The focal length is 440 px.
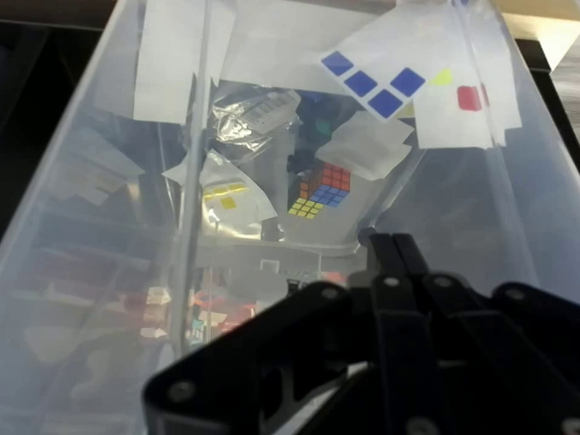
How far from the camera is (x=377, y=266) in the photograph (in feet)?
0.47

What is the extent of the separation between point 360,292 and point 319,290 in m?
0.02

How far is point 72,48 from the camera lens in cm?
34.0

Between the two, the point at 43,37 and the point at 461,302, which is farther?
the point at 43,37

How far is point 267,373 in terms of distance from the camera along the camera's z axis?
0.10 m

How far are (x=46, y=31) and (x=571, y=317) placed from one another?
0.36 meters

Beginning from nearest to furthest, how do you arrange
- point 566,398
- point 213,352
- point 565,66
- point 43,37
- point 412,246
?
point 566,398, point 213,352, point 412,246, point 43,37, point 565,66

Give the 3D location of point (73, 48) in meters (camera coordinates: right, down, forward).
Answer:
(-0.161, -0.126, 0.340)

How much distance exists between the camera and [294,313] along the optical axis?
11.0 centimetres

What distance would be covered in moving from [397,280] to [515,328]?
3.6 centimetres

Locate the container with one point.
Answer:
[455, 211]

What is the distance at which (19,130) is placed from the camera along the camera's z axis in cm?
29.4

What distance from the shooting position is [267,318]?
109 millimetres

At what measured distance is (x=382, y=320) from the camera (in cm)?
10.0

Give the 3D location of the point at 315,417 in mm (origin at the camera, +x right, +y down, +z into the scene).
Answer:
(5, 37, 83)

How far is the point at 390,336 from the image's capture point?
94 mm

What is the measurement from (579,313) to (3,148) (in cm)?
30.4
